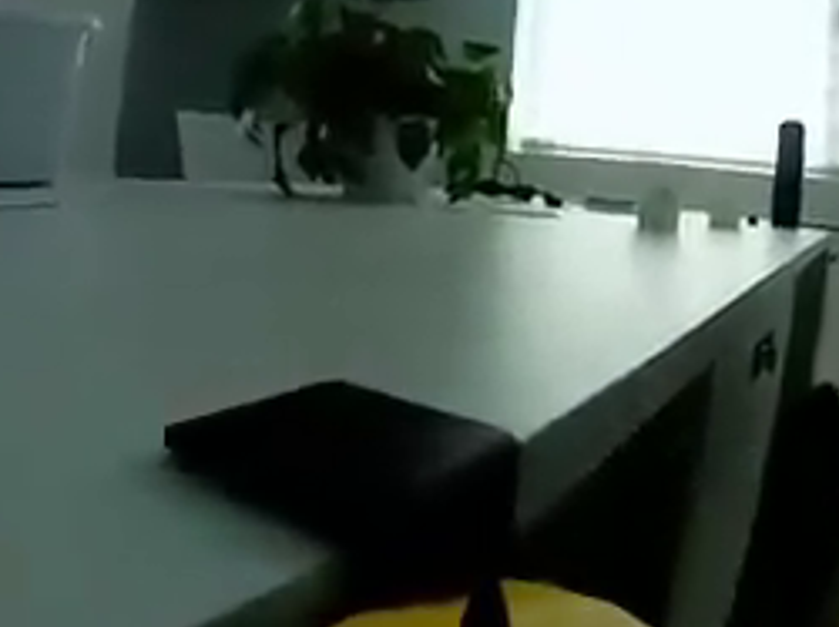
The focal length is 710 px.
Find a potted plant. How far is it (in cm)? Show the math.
Position in the image: (367, 88)
Edges: (233, 93), (508, 93)
Apparent span = 508 - 233 = 275 px
True span ≈ 40.0 cm
Depth = focal length * true span / apparent span = 710 * 40.0 / 275 = 103.3 cm
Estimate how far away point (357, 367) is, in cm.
19.7
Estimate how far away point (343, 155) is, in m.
1.016
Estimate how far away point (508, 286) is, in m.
0.354
